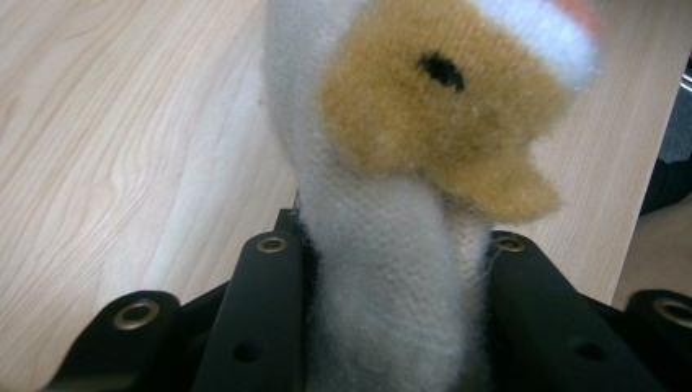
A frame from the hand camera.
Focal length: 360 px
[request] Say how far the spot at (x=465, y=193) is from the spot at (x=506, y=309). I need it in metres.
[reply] 0.022 m
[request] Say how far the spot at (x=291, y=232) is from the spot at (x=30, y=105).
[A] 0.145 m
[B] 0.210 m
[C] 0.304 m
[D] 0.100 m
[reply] [B]
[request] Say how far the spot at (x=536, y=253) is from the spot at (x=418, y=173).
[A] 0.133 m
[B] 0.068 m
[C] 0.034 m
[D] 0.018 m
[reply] [C]
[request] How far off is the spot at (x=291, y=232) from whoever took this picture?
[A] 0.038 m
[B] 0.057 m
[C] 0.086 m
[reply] [C]
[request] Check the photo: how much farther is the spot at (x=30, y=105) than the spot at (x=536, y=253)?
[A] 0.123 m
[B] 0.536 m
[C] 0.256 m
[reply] [A]
